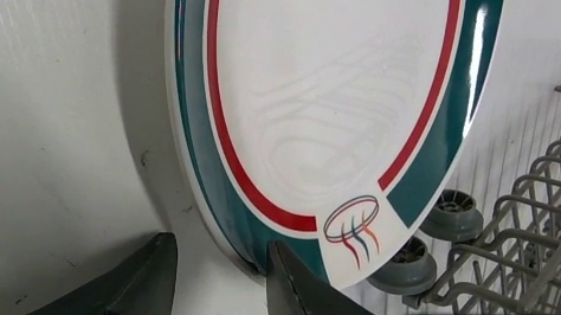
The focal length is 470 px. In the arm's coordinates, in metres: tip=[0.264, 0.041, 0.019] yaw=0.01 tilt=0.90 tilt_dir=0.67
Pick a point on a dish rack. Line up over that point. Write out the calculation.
Dish rack: pixel (550, 274)
Spot straight below the gripper: (209, 242)
Gap right in the image ~ 0.137 m
Gap up in the image ~ -0.036 m
Image right, in the arm's axes = (cos(yaw), sin(yaw)) = (cos(0.01), sin(0.01)) = (1.000, 0.010)
Image up, in the arm's axes = (-sin(yaw), cos(yaw)) = (-0.010, 1.000)
Move = gap right * image right + gap up * image up = 0.137 * (1.000, 0.010) + (-0.036) * (-0.010, 1.000) = (0.137, -0.035) m
Target = tip + move = (0.264, 0.041) + (0.137, -0.035) = (0.401, 0.006) m
Distance to move = sqrt(0.137**2 + (-0.035)**2) = 0.141 m
Lined up before moving (within 0.02 m)? 0.141 >= 0.02, so no
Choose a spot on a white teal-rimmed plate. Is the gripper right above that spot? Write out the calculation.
White teal-rimmed plate: pixel (333, 31)
Spot straight below the gripper: (209, 242)
Gap right in the image ~ 0.065 m
Gap up in the image ~ 0.064 m
Image right, in the arm's axes = (cos(yaw), sin(yaw)) = (cos(0.01), sin(0.01)) = (1.000, 0.010)
Image up, in the arm's axes = (-sin(yaw), cos(yaw)) = (-0.010, 1.000)
Move = gap right * image right + gap up * image up = 0.065 * (1.000, 0.010) + 0.064 * (-0.010, 1.000) = (0.064, 0.065) m
Target = tip + move = (0.264, 0.041) + (0.064, 0.065) = (0.328, 0.106) m
Distance to move = sqrt(0.064**2 + 0.065**2) = 0.091 m
Lined up (within 0.02 m)? 0.091 >= 0.02, so no
